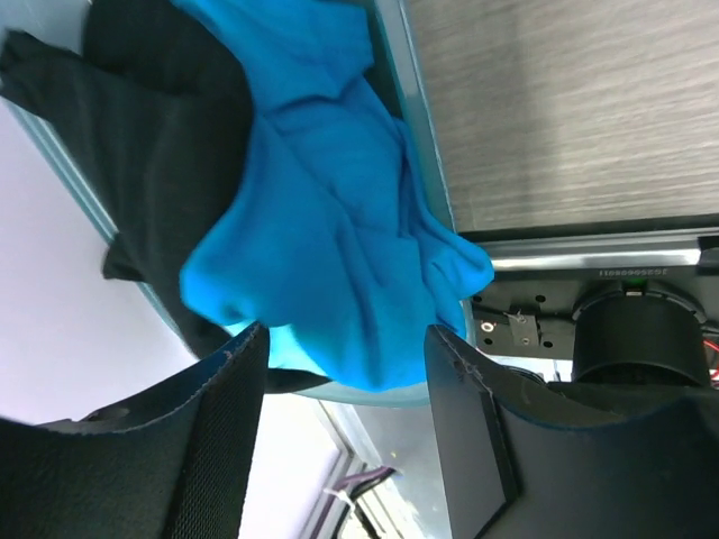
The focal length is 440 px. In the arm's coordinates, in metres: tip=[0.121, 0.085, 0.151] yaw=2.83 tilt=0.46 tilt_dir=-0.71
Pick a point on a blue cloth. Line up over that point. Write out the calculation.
Blue cloth: at (330, 252)
Where the gripper would land: (394, 255)
Error right in the picture ≈ -0.018 m
Error up in the picture ≈ 0.011 m
Picture right, in the arm's axes = (cos(yaw), sin(yaw)) = (cos(2.83), sin(2.83)) = (-0.952, 0.307)
Picture up, in the arm's axes = (-sin(yaw), cos(yaw)) = (-0.307, -0.952)
Move = error right * picture right + error up * picture up = -0.018 * (-0.952, 0.307) + 0.011 * (-0.307, -0.952) = (0.014, -0.016) m
Goal = tip + move = (0.121, 0.085) + (0.014, -0.016) = (0.135, 0.069) m
Distance to move = sqrt(0.014^2 + (-0.016)^2) = 0.021 m
Already lined up (within 0.02 m)? 0.021 >= 0.02, so no
